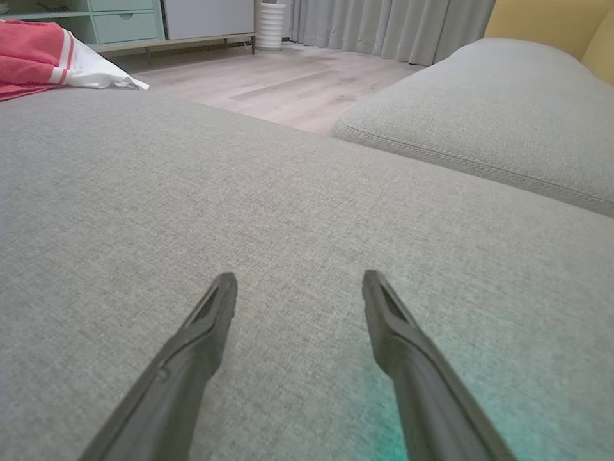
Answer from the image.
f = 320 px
- Is the pale green cabinet near [128, 23] farther from the camera than the spot at pixel [206, 41]?
- No.
- Is the spot at pixel [198, 168] farther from the camera than the spot at pixel [602, 365]?
- Yes.
- Is the spot at pixel [208, 97] farther from the camera than the spot at pixel [319, 71]?
- No.
- Is the spot at pixel [142, 263] farther from the camera than the spot at pixel [382, 166]?
- No.
- Distance of the pale green cabinet near [128, 23] relative to the spot at pixel [319, 71]?
- 130.7 centimeters.
- how far is it the spot at pixel [208, 97] to the spot at pixel [206, 41]
- 132.2 centimeters.
